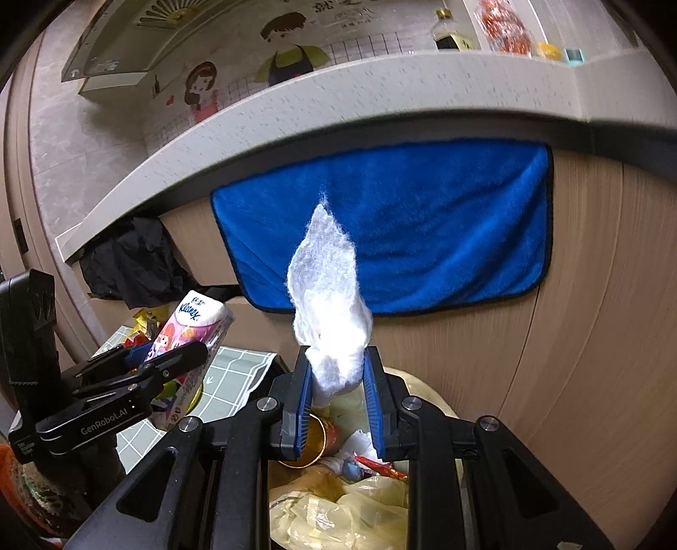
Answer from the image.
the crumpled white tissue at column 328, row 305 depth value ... 11.1 centimeters
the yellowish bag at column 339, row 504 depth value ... 16.9 centimeters
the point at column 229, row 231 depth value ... 28.3 centimeters
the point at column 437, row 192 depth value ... 20.3 centimeters
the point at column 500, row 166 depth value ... 17.3 centimeters
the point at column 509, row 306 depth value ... 24.1 centimeters
